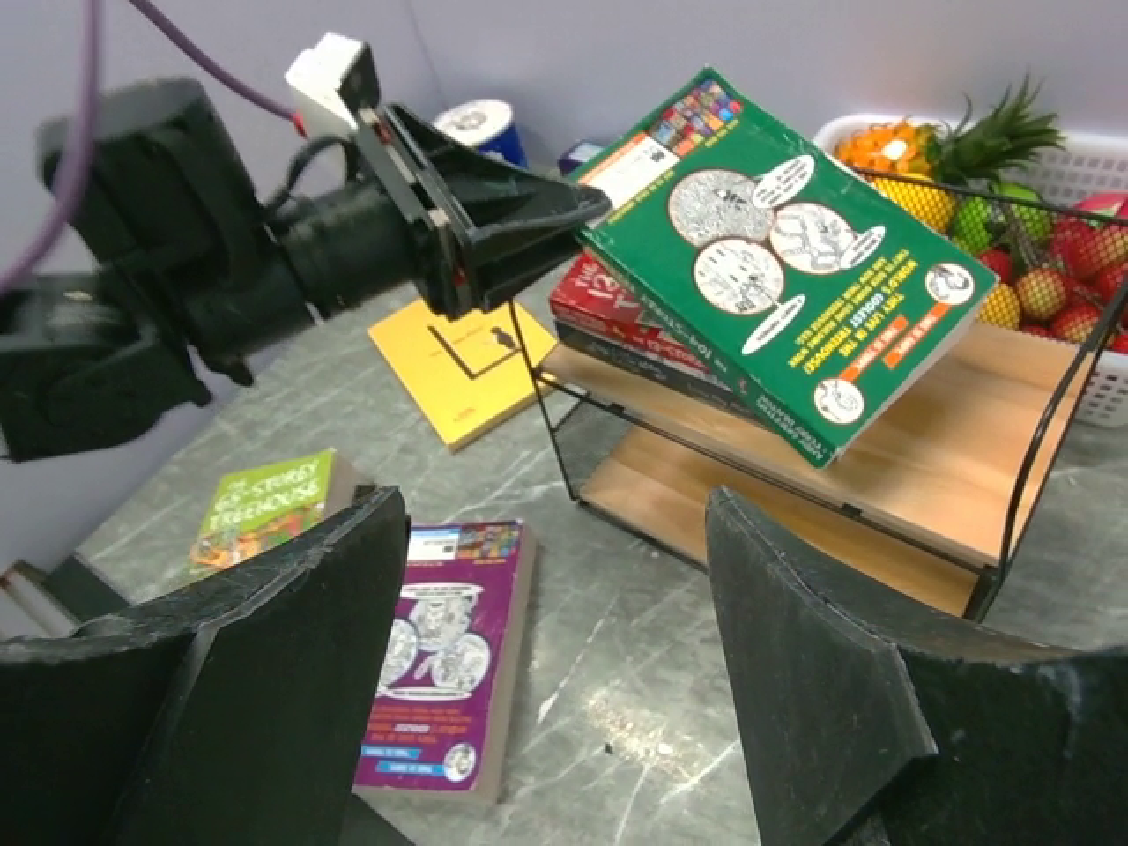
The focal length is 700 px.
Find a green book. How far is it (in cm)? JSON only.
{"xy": [808, 289], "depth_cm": 34.0}
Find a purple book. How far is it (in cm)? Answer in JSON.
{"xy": [445, 695], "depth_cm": 47.7}
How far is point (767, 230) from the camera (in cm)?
35.3
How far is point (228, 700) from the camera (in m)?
0.074
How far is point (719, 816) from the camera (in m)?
0.422
